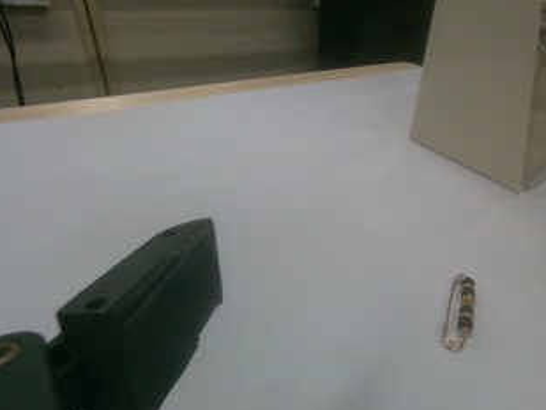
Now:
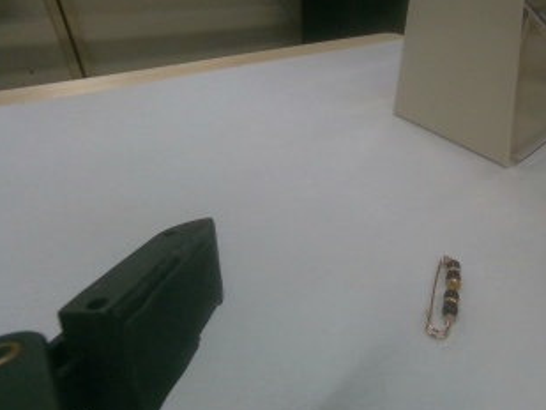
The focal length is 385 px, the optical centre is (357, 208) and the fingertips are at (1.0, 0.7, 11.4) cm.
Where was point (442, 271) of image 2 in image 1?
[457, 288]
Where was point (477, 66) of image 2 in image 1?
[492, 96]
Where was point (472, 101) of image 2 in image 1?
[487, 129]
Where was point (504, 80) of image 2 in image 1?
[517, 110]
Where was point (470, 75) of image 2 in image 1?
[485, 104]
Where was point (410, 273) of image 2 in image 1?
[426, 288]
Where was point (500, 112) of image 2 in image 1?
[514, 140]
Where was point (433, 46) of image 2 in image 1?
[451, 77]
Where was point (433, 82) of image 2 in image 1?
[450, 110]
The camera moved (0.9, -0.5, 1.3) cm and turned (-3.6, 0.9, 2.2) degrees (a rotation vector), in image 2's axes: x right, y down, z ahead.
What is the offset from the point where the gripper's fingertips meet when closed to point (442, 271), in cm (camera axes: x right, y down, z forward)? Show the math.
Same point in image 1: (457, 288)
Lens distortion: small
With the camera's turn undone = (457, 288) rotated by (3.6, -0.9, -2.2) degrees = (452, 259)
Shift in y = 259 - 271 = -12 px
Pixels from centre = 259 - 208 = 51 px
Depth = (focal length * move down - pixels from centre * move ahead) / shift = (385 * (-0.5) - 51 * 1.3) / (-12) = (-192.5 - 66.3) / (-12) = -258.8 / (-12) = 21.6 cm
Right of the camera = (x - centre x) * depth / focal length = (442 - 357) * 21.6 / 385 = 4.8 cm
Down from the camera = (y - centre y) * depth / focal length = (271 - 208) * 21.6 / 385 = 3.5 cm
From the fingertips = (right, down, depth) - fingertips = (4.8, 3.5, 21.6) - (1.0, 0.7, 11.4) = (3.8, 2.8, 10.2) cm
Between the fingers? no
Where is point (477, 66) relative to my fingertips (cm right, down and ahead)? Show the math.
Same point in image 1: (492, 96)
Lens distortion: small
With the camera's turn undone = (492, 96) rotated by (3.6, -0.9, -2.2) degrees = (483, 65)
Shift in x = 483 - 477 = 6 px, too small to triangulate
Depth by eye ~ 29.7 cm
Right of the camera ~ 9.4 cm
Down from the camera ~ -11.1 cm
From the fingertips = (right, down, depth) - fingertips = (9.4, -11.1, 29.7) - (1.0, 0.7, 11.4) = (8.4, -11.8, 18.3) cm
Between the fingers? no
